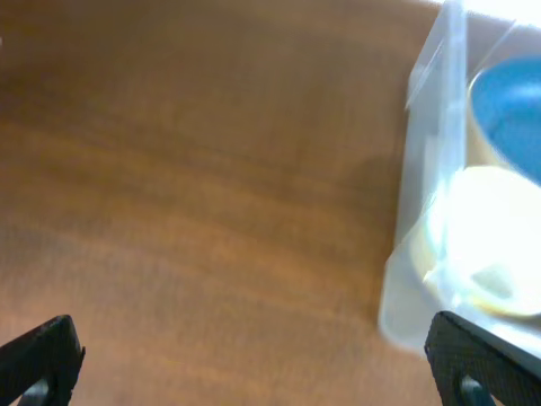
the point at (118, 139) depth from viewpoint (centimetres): 37
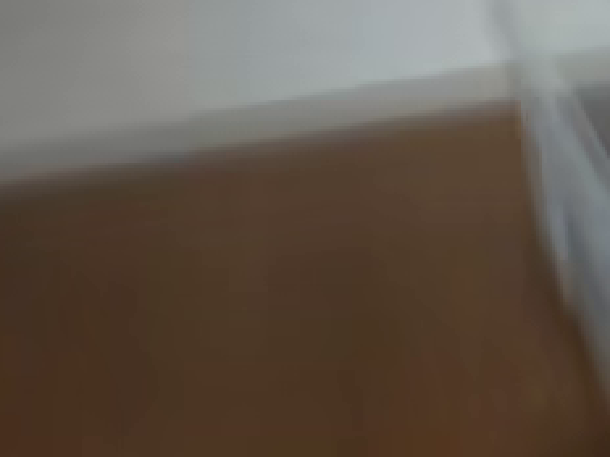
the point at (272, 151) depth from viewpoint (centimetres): 62
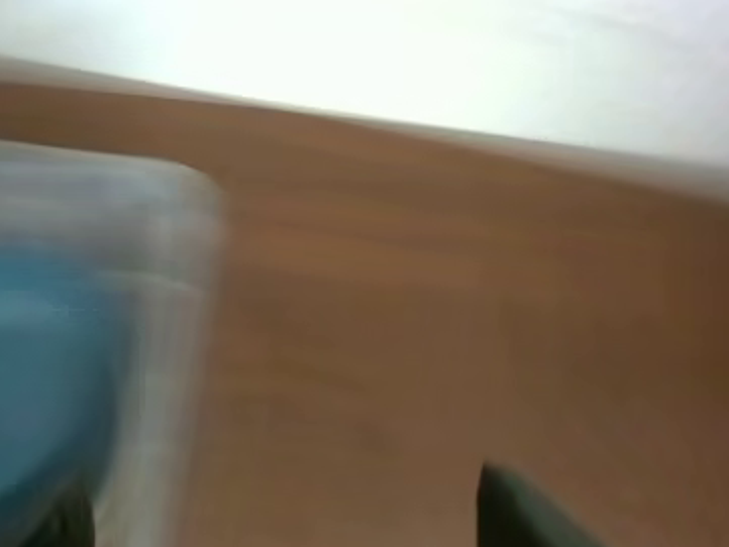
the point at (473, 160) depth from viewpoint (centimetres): 57
